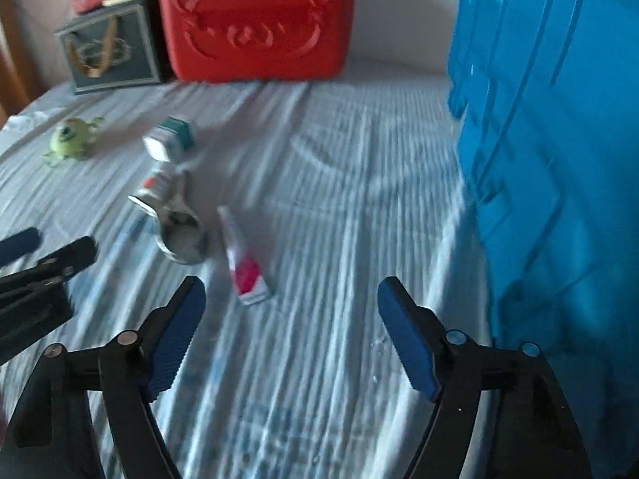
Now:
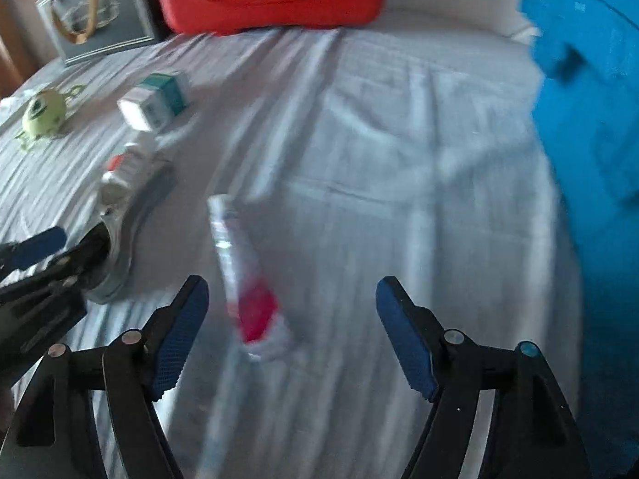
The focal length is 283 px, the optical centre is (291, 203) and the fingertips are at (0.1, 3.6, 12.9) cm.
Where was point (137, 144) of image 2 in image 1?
[163, 171]
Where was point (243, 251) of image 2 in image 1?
[239, 240]
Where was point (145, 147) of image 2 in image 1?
[168, 173]
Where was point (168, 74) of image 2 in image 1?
[182, 120]
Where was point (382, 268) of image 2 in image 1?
[326, 251]
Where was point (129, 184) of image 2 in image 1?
[160, 197]
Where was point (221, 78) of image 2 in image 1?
[219, 123]
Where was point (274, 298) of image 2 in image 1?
[258, 268]
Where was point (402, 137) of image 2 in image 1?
[346, 168]
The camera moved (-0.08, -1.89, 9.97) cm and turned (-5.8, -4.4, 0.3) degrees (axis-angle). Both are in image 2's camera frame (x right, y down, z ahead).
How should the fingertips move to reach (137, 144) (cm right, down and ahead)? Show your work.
In image 1: (163, 171)
Lens distortion: too large to triangulate
Depth ≈ 18.6 cm
Right of the camera ≈ -11.5 cm
Down from the camera ≈ -4.4 cm
From the fingertips = (right, down, depth) − fingertips = (-11.5, -4.4, 18.6) − (0.1, 3.6, 12.9) = (-11.6, -8.0, 5.7) cm
Is that point where the fingertips would close? no
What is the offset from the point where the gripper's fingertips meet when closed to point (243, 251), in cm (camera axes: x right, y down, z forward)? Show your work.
In image 1: (239, 240)
Lens distortion: small
Corrected for the turn = (239, 240) rotated by (5.8, 4.4, -0.3) degrees = (262, 211)
Disparity in y = 211 − 251 = -40 px
Pixels from centre = 211 − 203 = 8 px
Depth = (focal length × move down − pixels from centre × move ahead) / disparity = (283 × (-1.89) − 8 × 9.97) / (-40) = (-534.87 − 79.76) / (-40) = -614.63 / (-40) = 15.4 cm
Right of the camera = (x − centre x) × depth / focal length = (243 − 291) × 15.4 / 283 = -2.6 cm
Down from the camera = (y − centre y) × depth / focal length = (251 − 203) × 15.4 / 283 = 2.6 cm
From the fingertips = (right, down, depth) − fingertips = (-2.6, 2.6, 15.4) − (0.1, 3.6, 12.9) = (-2.7, -1.0, 2.5) cm
Is that point where the fingertips would close? no
